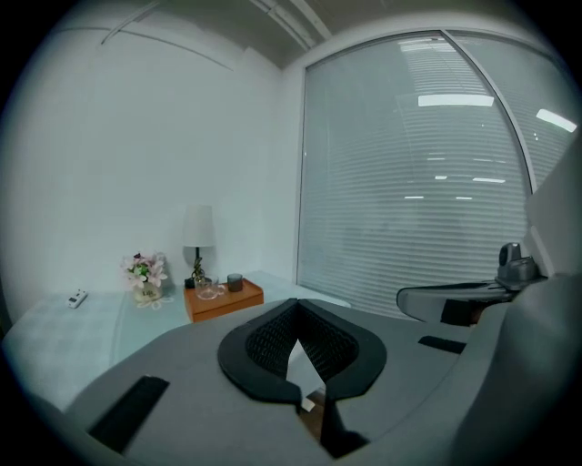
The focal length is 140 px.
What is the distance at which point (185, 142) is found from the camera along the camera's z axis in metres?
0.502

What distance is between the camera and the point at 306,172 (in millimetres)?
705

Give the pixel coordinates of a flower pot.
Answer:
(144, 270)

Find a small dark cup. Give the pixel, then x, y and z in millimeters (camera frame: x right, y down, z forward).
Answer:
(235, 284), at (-195, 180, 434)

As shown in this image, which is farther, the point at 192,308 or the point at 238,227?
the point at 238,227

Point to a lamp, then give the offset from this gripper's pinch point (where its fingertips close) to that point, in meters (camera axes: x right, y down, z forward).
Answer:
(198, 239), offset (-0.381, -0.022, 0.372)

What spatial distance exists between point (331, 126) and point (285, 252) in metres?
0.729

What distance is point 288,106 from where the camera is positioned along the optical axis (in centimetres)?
78.4

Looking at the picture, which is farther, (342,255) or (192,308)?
(342,255)

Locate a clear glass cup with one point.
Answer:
(206, 288)

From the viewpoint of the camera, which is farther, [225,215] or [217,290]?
[225,215]

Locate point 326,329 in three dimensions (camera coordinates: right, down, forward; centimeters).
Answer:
(2.0, 5.7, 6.9)

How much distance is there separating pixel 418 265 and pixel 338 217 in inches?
14.61

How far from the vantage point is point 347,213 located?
0.566m

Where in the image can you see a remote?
[78,298]

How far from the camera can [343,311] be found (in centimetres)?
8.2

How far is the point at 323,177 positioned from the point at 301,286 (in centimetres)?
56.9

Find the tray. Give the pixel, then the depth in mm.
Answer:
(224, 299), 369 mm

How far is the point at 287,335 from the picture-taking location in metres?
0.085

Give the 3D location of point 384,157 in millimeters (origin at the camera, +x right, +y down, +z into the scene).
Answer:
(374, -307, 463)

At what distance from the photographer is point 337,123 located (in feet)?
1.916

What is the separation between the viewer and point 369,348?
1.73 inches

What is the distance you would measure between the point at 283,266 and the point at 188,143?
827 millimetres
